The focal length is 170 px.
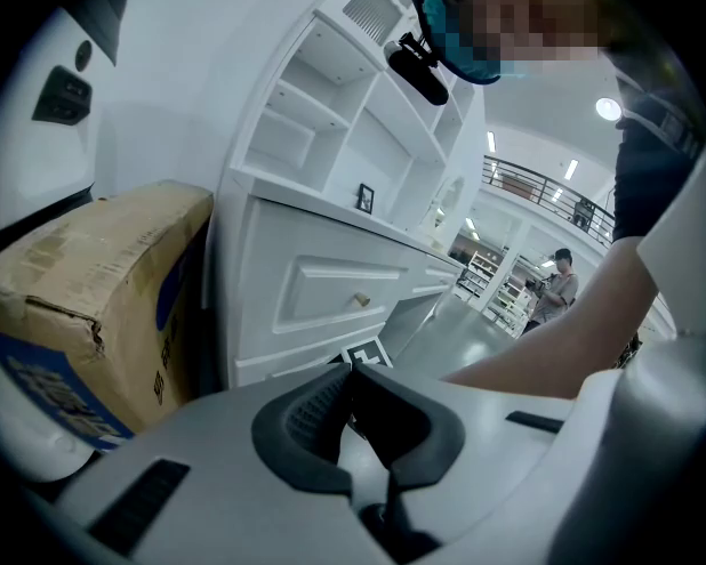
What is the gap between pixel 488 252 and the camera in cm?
411.8

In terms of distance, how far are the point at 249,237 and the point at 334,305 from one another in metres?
0.167

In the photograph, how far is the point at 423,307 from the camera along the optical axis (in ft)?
3.348

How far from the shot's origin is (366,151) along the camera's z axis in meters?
0.750

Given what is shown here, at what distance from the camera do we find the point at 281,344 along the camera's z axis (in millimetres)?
248

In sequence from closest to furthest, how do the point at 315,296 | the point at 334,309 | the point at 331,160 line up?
1. the point at 315,296
2. the point at 334,309
3. the point at 331,160

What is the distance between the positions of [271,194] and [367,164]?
2.888 ft

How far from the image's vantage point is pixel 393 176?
941mm

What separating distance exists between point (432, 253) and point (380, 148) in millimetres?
757

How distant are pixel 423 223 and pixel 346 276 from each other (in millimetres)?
1011

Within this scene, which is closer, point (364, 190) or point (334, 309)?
point (334, 309)

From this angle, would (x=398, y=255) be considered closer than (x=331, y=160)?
Yes

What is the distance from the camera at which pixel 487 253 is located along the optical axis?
414.9 centimetres

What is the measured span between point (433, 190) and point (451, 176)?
16.5 centimetres

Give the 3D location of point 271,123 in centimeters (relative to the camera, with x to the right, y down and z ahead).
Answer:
(-29.7, -58.2, 45.6)

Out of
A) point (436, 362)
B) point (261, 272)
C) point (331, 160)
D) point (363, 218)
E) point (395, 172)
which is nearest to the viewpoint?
point (261, 272)

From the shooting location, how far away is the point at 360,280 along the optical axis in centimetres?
27.8

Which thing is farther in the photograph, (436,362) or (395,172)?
(436,362)

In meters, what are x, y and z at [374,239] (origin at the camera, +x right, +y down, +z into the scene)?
(0.030, -0.061, 0.239)

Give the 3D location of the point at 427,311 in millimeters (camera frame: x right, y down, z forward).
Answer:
(453, 175, 1001)

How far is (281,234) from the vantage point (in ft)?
0.513

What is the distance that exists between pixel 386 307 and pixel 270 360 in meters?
0.265

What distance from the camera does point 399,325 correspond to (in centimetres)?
112.7
